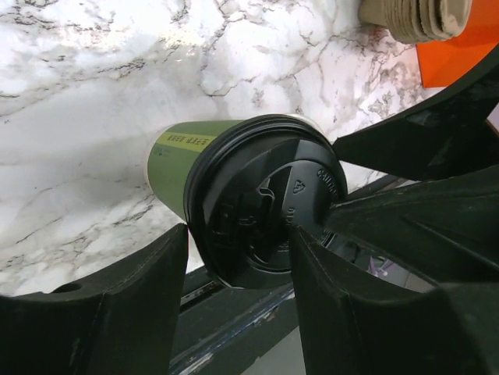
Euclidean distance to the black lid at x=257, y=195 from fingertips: 2.3 centimetres
